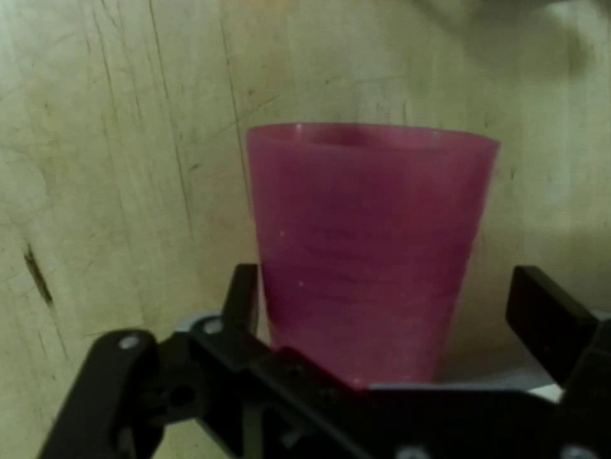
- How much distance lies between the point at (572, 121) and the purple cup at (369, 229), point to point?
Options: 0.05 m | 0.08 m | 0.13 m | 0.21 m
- 0.13 m
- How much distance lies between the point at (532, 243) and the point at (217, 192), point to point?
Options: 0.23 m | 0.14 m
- 0.14 m
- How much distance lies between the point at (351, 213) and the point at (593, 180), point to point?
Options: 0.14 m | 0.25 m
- 0.14 m
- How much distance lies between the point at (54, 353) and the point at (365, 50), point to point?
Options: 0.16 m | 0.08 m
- 0.16 m
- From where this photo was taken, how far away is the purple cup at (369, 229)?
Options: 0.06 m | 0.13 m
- 0.13 m
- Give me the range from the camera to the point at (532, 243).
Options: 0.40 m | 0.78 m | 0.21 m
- 0.21 m
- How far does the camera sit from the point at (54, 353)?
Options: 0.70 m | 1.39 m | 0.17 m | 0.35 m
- 0.17 m
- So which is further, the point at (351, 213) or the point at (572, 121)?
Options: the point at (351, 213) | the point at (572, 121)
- the point at (572, 121)
